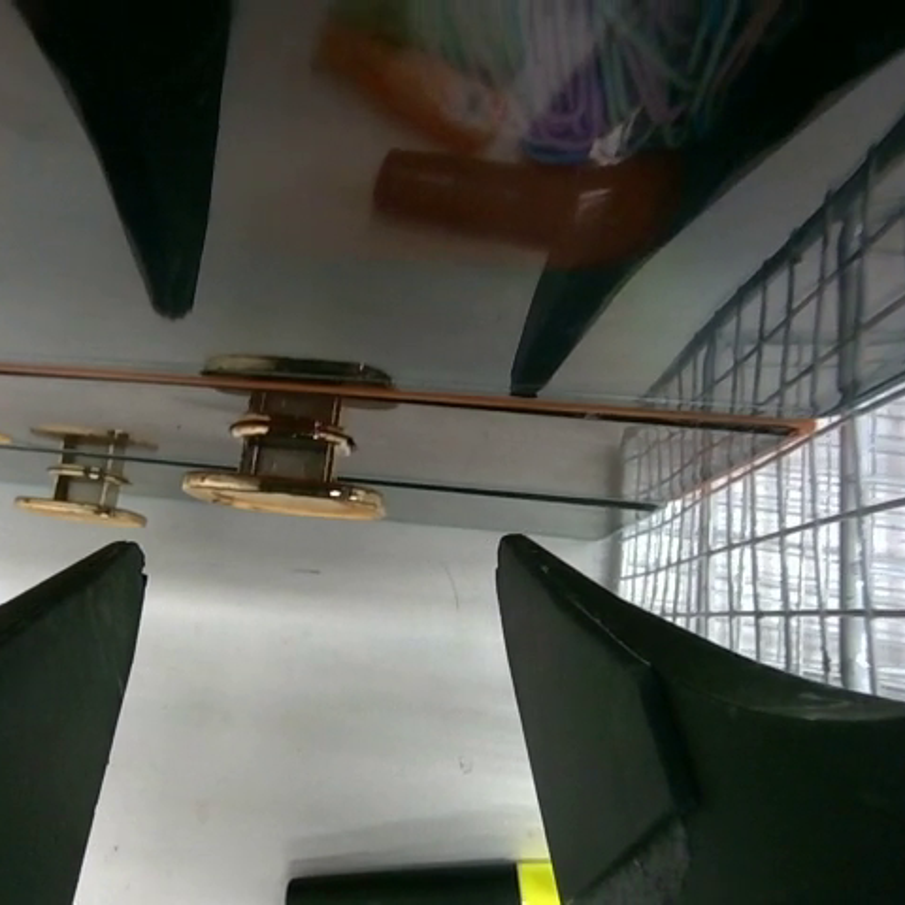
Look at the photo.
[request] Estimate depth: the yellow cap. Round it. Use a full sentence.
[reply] From the viewpoint of this photo, the yellow cap is 22 cm away.
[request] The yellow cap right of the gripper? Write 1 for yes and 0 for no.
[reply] 1
